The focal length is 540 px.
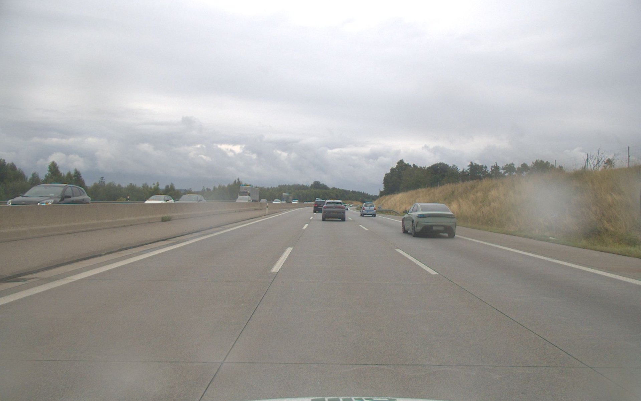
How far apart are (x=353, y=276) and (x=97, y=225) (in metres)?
12.2

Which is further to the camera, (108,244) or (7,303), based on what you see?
(108,244)

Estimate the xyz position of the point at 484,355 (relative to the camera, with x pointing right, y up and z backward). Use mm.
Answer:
(1612, -1526, -5465)

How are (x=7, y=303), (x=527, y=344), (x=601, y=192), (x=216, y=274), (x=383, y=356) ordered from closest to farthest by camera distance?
(x=383, y=356), (x=527, y=344), (x=7, y=303), (x=216, y=274), (x=601, y=192)

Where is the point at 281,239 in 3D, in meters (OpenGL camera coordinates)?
(-1.71, -1.56, -20.92)

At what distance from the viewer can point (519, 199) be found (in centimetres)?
4123

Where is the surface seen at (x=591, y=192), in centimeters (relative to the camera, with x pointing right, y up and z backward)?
(1528, 24, -3098)

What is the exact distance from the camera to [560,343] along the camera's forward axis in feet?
19.4

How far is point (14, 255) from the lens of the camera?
1260 centimetres

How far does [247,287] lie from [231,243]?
9326 millimetres

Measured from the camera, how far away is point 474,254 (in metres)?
15.8

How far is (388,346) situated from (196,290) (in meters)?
4.52

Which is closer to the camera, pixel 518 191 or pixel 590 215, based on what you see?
pixel 590 215

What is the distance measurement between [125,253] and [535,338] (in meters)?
12.1

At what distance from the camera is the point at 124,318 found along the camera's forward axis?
6.89m

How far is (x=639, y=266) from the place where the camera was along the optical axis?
13.2m

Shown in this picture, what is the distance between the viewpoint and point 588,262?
14138mm

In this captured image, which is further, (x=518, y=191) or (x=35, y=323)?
(x=518, y=191)

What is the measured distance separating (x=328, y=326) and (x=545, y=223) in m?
27.8

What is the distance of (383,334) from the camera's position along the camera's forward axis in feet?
20.4

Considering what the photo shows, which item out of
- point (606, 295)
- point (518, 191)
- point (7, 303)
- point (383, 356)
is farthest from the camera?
point (518, 191)

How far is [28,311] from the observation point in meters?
7.33

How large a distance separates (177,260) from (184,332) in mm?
7508
